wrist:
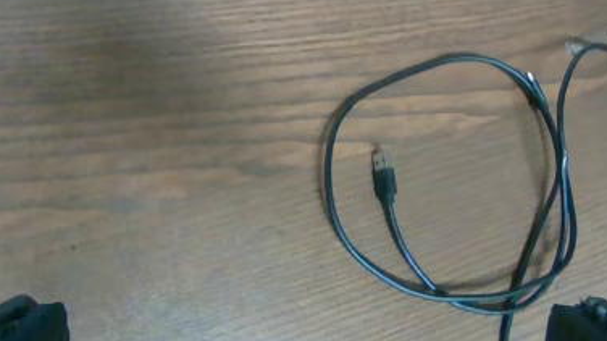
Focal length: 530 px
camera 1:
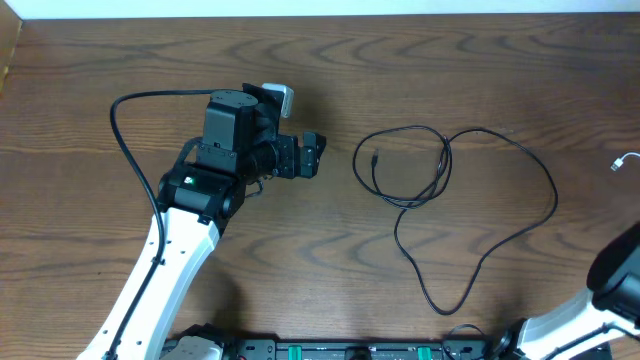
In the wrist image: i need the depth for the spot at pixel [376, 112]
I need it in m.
0.368
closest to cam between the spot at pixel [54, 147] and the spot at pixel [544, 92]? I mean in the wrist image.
spot at pixel [54, 147]
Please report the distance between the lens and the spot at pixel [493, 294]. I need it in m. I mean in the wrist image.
0.349
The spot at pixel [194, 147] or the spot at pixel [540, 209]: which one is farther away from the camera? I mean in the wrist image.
spot at pixel [540, 209]
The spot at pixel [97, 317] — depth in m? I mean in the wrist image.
0.283
